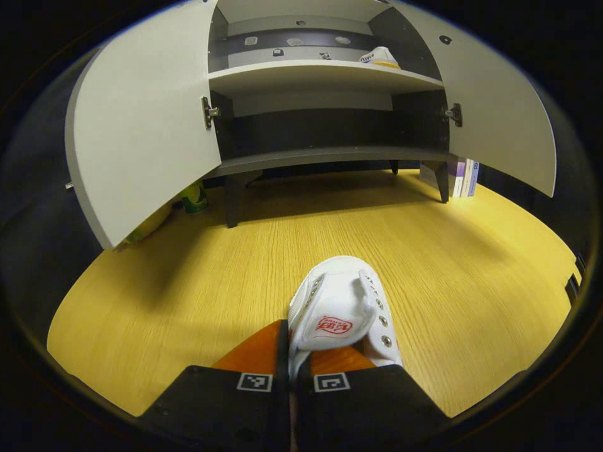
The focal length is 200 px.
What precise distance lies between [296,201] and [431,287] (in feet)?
1.123

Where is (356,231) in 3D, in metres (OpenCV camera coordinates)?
(0.091, 0.010, 0.323)

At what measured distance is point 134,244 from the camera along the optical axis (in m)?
0.344

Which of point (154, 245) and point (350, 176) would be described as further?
point (350, 176)

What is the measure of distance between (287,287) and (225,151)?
1.059ft

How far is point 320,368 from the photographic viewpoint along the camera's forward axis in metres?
0.078

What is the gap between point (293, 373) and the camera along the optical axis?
3.07 inches

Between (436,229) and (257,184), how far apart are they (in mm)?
502

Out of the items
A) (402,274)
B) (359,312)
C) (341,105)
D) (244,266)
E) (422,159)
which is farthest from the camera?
(341,105)

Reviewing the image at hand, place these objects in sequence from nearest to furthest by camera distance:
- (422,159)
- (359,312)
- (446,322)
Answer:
(359,312) < (446,322) < (422,159)

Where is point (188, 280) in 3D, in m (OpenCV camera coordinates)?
(-0.162, 0.090, 0.246)

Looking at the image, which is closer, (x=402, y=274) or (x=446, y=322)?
(x=446, y=322)

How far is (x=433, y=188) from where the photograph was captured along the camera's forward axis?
46.6 cm

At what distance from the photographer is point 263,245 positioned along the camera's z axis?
1.029ft

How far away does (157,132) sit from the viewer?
130mm

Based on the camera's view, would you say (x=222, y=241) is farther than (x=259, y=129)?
No

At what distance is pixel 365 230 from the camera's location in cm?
32.4

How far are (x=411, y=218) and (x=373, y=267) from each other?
6.67 inches

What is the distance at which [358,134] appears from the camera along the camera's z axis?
0.541 m

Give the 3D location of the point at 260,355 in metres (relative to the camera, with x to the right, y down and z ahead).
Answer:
(-0.022, 0.082, 0.088)

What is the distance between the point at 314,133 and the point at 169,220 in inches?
19.23

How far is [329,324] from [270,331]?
0.137ft

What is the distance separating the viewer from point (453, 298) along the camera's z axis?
0.173 m
